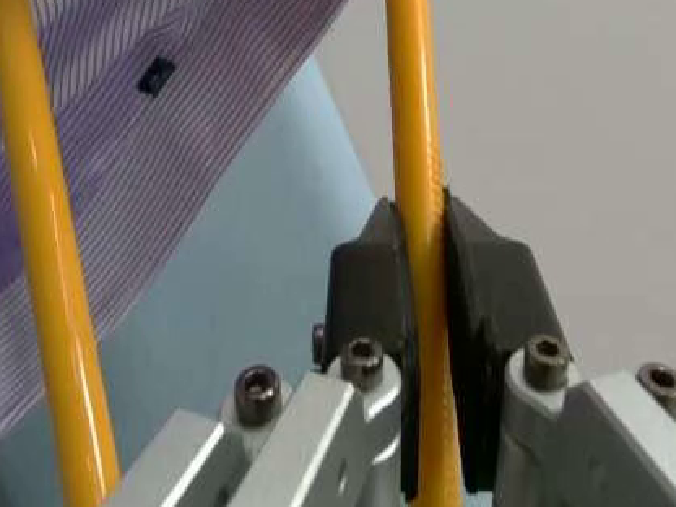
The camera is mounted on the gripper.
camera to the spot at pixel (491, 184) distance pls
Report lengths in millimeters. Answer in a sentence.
The z-distance from the camera to the spot at pixel (491, 184) is 591 mm.
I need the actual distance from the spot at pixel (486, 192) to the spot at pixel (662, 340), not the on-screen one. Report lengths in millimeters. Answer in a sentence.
The real-world distance between the spot at pixel (486, 192) and the spot at pixel (662, 340) is approximately 231 mm.
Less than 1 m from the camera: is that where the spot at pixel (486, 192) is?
Yes
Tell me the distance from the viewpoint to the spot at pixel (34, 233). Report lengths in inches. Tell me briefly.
The depth of the spot at pixel (34, 233) is 5.0 in.
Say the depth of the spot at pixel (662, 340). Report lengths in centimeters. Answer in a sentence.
In this image, the depth of the spot at pixel (662, 340) is roughly 56.7 cm.
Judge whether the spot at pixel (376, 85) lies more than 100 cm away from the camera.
No
